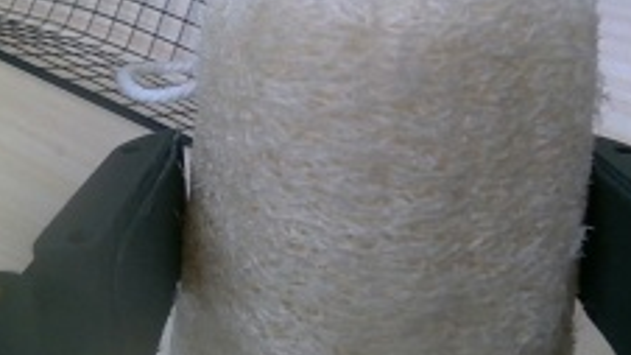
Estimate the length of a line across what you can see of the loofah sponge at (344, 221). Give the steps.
Real size ≈ 5.2 cm
Edges: (190, 206), (579, 245)
Apparent size = √((579 - 190)² + (245 - 206)²) = 391 px
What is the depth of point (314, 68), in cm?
6.8
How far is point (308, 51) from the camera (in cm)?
6.8
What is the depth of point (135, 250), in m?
0.07
